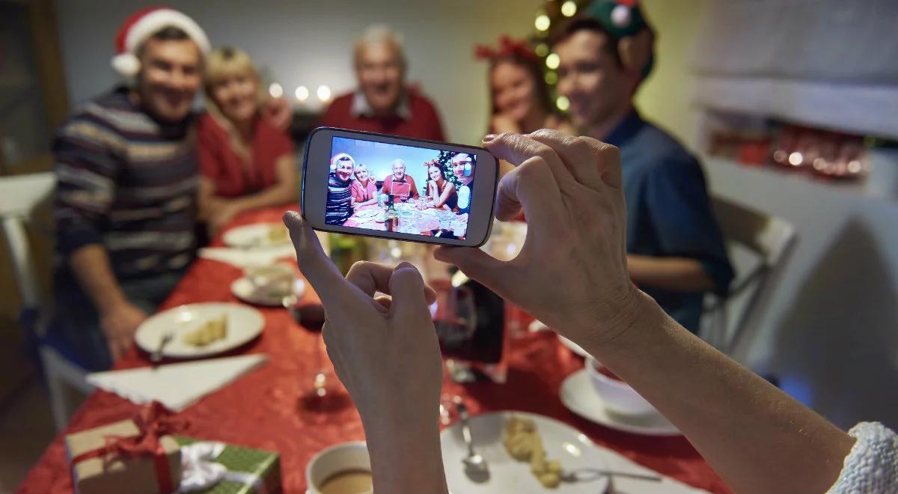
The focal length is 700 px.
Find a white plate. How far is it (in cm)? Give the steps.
Pixel: (192, 320)
Endpoints: (134, 336), (264, 320)
Span in pixels = √((264 − 134)² + (336 − 320)²) = 131 px
Actual span ≈ 19.6 cm
Distance = focal length × actual span ÷ span in pixels = 700 × 19.6 ÷ 131 = 104.7 cm
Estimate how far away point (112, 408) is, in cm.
84.6
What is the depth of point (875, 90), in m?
1.418
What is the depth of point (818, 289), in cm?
154.5
